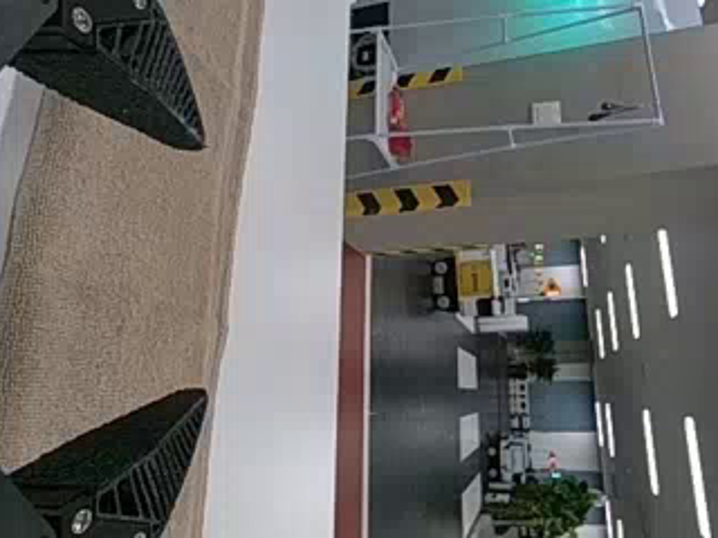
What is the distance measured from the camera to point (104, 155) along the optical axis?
288mm

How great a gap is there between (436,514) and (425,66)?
13.736 ft

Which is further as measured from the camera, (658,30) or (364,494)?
(364,494)

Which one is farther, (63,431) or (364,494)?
(364,494)

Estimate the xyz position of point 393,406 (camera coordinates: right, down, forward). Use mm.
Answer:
(277, 1068, 3766)

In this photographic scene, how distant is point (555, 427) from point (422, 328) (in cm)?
872.4

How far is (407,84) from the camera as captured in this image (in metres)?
2.451

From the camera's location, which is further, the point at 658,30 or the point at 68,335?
the point at 658,30

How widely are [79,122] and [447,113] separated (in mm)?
2244

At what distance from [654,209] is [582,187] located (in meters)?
0.520

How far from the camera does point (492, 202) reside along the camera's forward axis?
224.1 cm

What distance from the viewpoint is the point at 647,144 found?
1.956 meters

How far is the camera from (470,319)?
303.27 inches

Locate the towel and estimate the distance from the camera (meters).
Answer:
(117, 258), 0.292 meters

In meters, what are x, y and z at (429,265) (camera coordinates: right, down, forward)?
(0.790, -0.038, 5.347)

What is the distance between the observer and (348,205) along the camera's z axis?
2.427 metres

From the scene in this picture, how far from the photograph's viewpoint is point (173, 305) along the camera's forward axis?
334 millimetres

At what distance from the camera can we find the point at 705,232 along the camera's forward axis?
14.439 ft
